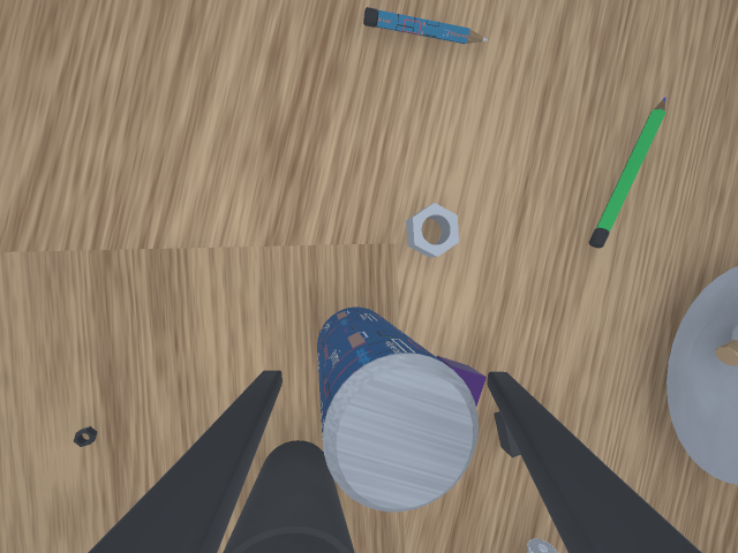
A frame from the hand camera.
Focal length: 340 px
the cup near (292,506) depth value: 15.9 centimeters.
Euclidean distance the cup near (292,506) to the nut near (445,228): 18.7 centimeters.
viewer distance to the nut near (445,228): 24.0 centimeters.
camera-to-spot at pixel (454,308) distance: 25.2 centimeters.
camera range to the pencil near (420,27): 23.2 centimeters.
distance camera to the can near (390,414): 10.6 centimeters.
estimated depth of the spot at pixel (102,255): 21.1 centimeters.
